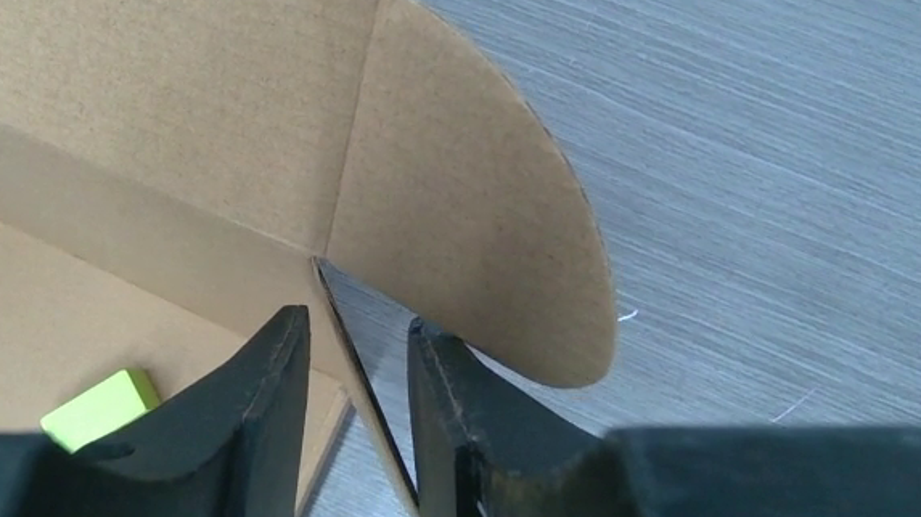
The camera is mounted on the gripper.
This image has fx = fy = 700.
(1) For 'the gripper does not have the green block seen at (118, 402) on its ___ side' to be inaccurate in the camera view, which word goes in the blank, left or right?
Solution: Left
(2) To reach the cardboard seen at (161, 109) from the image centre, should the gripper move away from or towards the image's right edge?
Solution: Away from
